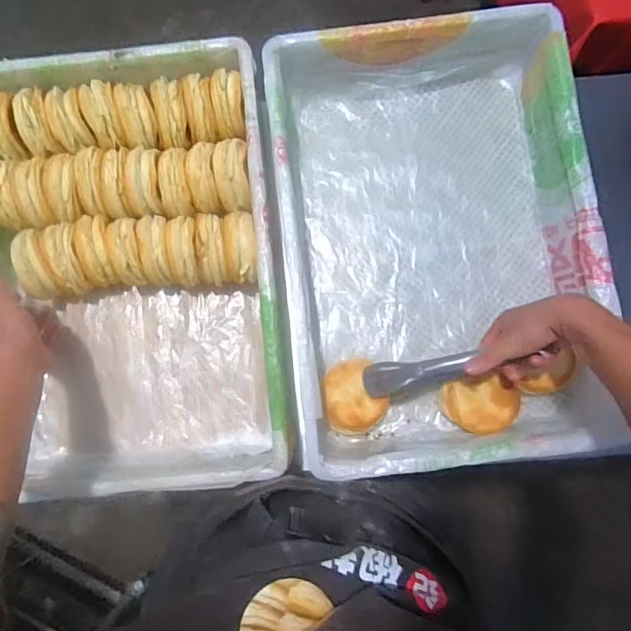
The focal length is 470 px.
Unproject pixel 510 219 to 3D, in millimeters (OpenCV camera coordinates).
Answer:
(309, -152, 746)

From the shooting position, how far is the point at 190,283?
67.2 centimetres

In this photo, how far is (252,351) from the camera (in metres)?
0.72

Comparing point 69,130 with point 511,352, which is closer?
point 511,352

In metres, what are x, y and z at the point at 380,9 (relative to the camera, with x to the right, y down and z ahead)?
(0.271, -1.277, 1.937)

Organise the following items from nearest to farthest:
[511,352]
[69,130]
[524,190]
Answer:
1. [511,352]
2. [69,130]
3. [524,190]

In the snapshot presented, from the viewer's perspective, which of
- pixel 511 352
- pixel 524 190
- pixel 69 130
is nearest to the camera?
pixel 511 352

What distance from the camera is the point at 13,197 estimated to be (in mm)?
655

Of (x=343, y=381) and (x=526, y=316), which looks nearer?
(x=526, y=316)

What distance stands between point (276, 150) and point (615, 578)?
617mm

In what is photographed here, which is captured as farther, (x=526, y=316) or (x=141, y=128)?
(x=141, y=128)

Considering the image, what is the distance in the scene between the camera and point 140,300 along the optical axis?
0.73m

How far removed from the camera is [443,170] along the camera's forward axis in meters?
0.75

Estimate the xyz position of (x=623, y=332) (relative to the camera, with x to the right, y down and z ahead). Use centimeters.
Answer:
(30.0, 1.7, 46.0)

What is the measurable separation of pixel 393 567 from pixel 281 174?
47.5 centimetres

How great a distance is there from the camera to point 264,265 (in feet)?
2.01

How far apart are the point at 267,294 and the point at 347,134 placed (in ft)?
1.06

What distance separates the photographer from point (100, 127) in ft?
2.18

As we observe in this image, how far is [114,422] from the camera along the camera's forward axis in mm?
709

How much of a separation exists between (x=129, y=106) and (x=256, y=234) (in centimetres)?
26.3

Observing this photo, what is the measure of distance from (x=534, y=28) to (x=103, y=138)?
0.64 meters

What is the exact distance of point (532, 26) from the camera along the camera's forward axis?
675 mm

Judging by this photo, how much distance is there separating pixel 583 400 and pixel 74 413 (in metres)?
0.77
